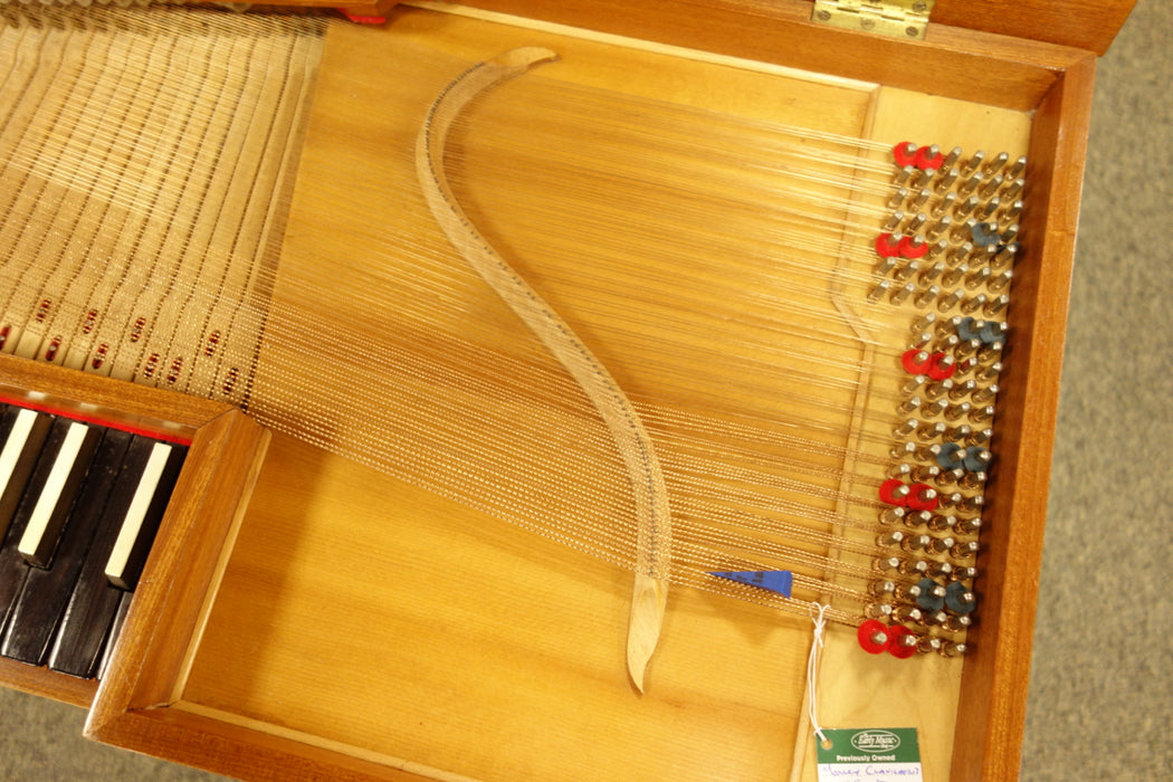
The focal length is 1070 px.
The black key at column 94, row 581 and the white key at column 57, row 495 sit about 45 mm from each other.
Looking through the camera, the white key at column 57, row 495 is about 513 mm away.
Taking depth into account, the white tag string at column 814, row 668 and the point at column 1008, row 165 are 266 mm apart.
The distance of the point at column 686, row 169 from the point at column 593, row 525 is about 189 mm.
